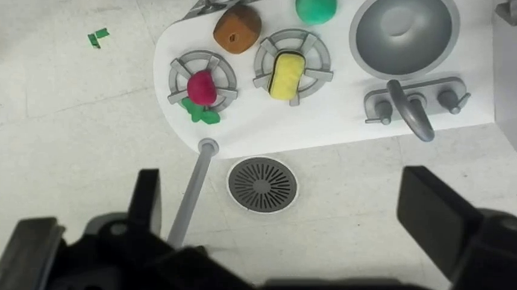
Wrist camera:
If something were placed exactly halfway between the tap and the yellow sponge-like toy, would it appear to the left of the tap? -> Yes.
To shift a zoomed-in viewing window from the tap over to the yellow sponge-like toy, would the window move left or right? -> Left.
